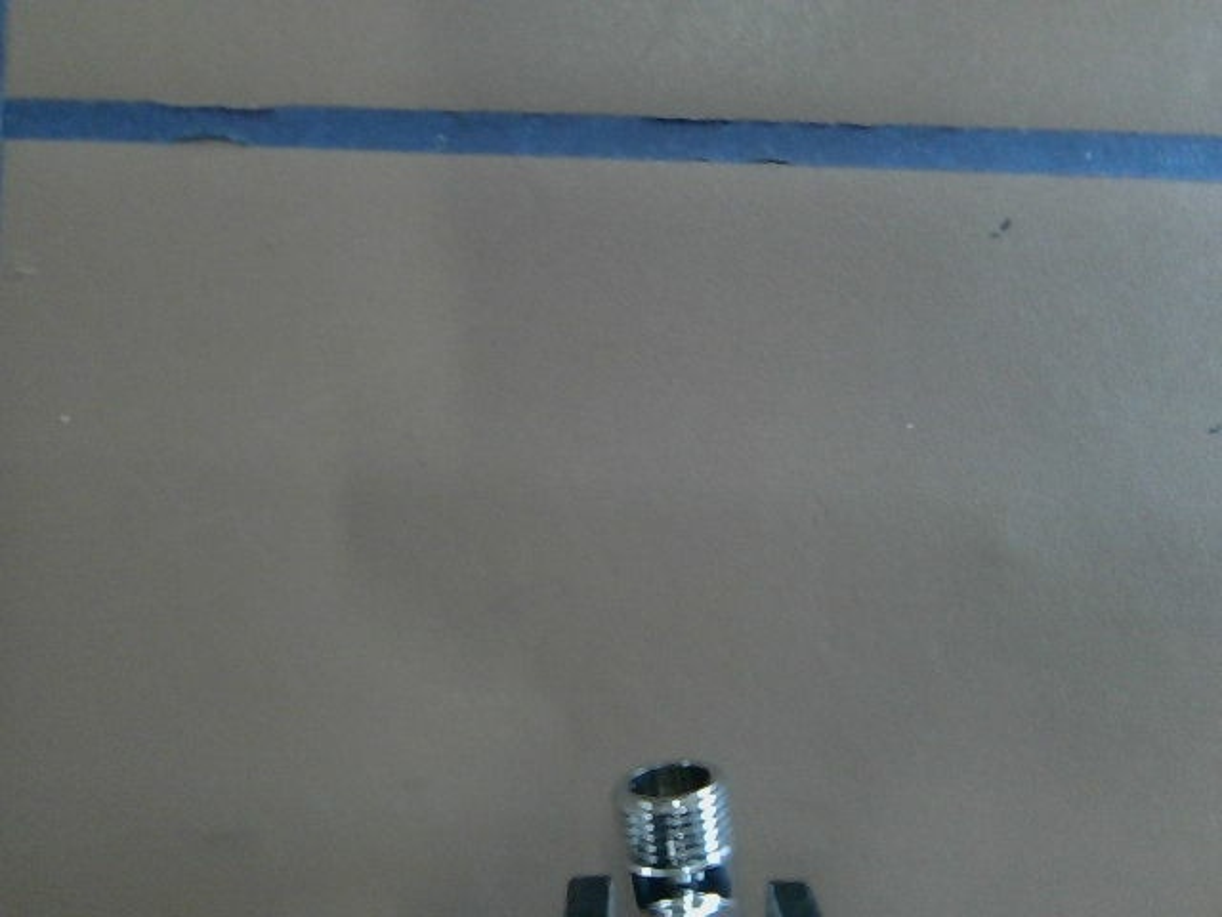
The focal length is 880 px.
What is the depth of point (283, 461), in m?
0.207
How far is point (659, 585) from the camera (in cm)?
20.3
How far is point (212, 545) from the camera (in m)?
0.209
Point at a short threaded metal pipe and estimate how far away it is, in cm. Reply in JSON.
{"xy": [673, 803], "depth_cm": 16.6}
